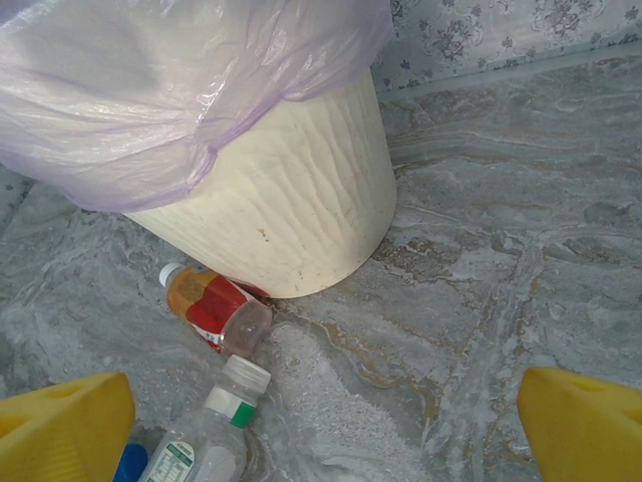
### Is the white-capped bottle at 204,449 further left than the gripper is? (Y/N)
Y

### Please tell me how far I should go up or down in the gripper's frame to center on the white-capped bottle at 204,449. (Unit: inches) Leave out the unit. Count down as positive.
7.5

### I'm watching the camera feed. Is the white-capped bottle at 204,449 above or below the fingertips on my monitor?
below

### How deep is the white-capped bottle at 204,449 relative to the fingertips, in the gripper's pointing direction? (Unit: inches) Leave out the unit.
5.0

